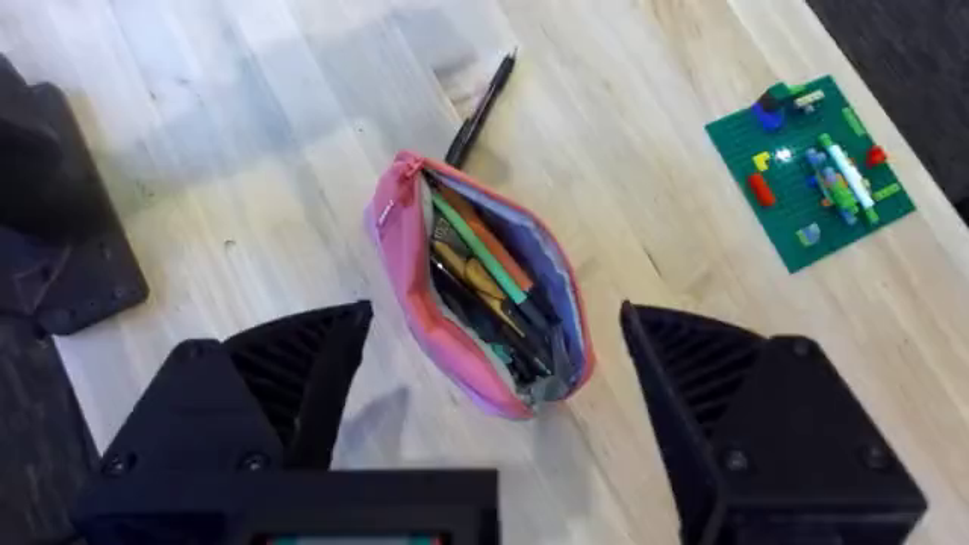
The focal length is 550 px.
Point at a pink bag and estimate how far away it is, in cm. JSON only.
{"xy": [398, 211], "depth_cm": 39.8}
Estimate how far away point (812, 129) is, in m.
0.548
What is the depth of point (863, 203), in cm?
50.7
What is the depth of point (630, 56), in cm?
54.6
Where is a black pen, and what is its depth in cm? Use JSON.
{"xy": [462, 143], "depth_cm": 48.7}
